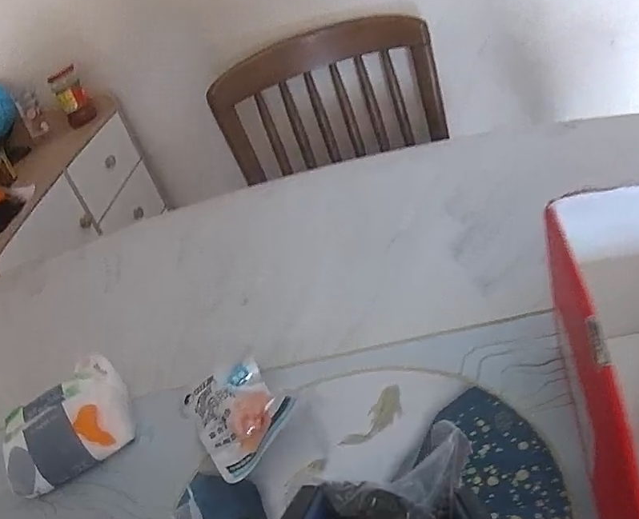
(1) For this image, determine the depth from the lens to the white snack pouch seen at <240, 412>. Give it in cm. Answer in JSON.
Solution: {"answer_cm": 38.1}
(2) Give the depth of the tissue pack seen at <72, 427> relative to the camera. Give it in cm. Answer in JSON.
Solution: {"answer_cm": 40.0}
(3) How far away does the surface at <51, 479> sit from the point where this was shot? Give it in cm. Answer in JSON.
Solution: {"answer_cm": 39.6}
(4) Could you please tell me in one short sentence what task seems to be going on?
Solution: The gripper seems to be handling packaged items on a table, perhaps to pack them into or unpack them from a box.
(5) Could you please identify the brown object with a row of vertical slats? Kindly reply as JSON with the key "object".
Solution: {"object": "wooden chair"}
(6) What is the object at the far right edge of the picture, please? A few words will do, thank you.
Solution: An open red box
